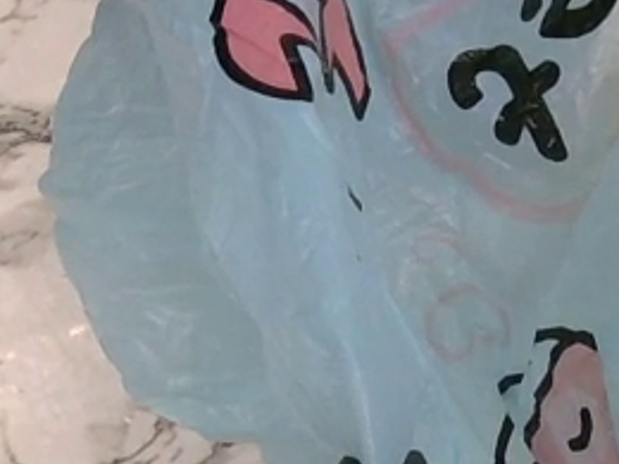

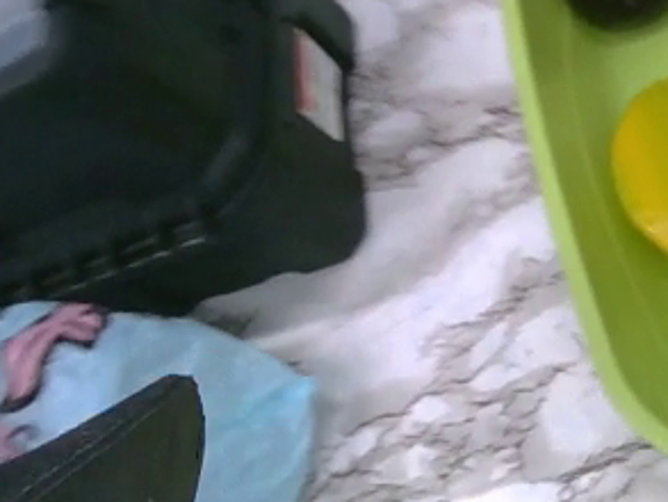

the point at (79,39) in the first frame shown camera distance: 0.293m.
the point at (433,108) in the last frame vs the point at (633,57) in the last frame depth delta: 0.072m.
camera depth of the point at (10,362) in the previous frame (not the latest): 0.284m.
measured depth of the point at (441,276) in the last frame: 0.469m.
